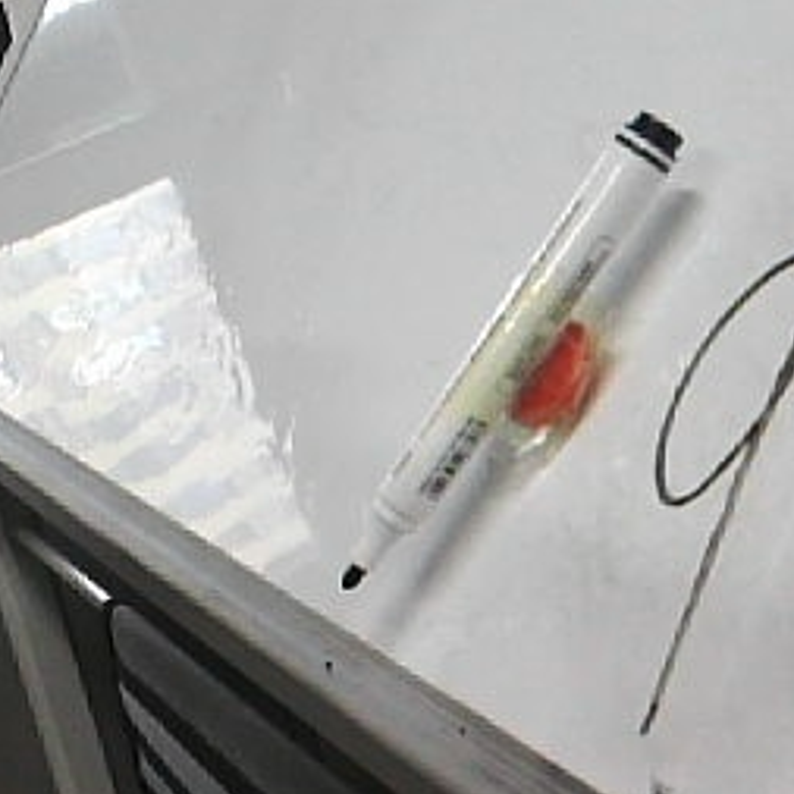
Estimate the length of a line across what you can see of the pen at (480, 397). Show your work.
Real size ~ 14.5 cm
Edge pixels: (354, 587), (663, 122)
Apparent size = sqrt((663 - 354)**2 + (587 - 122)**2) = 558 px
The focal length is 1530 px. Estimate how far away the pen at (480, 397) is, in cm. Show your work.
Distance = focal length * real size / apparent size = 1530 * 14.5 / 558 = 39.8 cm
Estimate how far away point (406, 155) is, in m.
0.49
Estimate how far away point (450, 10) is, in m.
0.50
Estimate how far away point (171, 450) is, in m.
0.55
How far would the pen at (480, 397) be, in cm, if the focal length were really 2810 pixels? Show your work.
Distance = focal length * real size / apparent size = 2810 * 14.5 / 558 = 73.0 cm
